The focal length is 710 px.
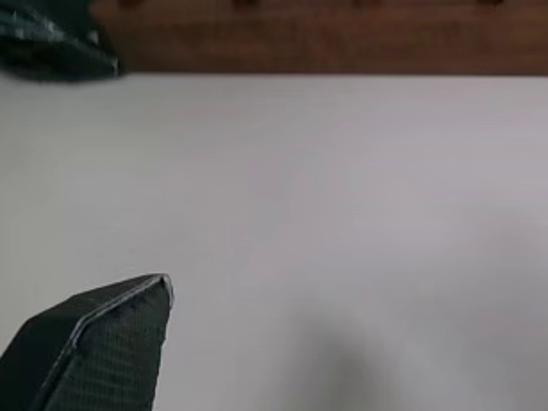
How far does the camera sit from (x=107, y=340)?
0.08 m

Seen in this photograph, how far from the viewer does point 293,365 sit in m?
0.16

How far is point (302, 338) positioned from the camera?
16.1cm

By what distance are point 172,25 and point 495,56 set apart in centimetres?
10.0

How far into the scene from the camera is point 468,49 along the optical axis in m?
0.21

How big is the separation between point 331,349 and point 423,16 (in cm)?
10.4

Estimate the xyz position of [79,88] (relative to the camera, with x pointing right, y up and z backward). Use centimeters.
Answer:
(-6.5, 3.9, -24.9)

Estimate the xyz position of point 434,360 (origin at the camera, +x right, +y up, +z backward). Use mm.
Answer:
(35, -34, -151)

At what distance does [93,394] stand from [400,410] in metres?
0.09

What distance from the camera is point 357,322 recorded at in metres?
0.16

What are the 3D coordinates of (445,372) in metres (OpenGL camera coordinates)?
(0.037, -0.036, -0.148)

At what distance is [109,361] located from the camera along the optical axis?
0.263ft

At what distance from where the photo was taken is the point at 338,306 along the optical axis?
165mm

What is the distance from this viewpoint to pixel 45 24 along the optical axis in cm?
23.6

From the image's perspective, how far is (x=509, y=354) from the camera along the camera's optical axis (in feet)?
0.48
